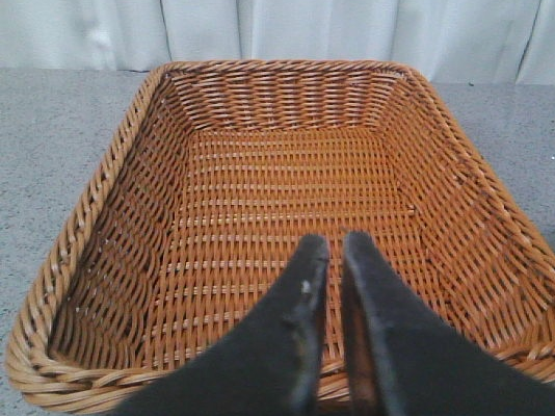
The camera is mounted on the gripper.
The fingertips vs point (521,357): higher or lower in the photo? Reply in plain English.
The fingertips are higher in the photo.

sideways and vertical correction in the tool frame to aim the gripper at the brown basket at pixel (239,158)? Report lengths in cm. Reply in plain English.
The gripper should go 7.4 cm left and 8.6 cm down.

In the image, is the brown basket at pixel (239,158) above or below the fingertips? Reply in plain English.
The brown basket at pixel (239,158) appears above the fingertips in the image.

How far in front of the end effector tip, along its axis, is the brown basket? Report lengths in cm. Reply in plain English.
The brown basket is 30.3 cm ahead.

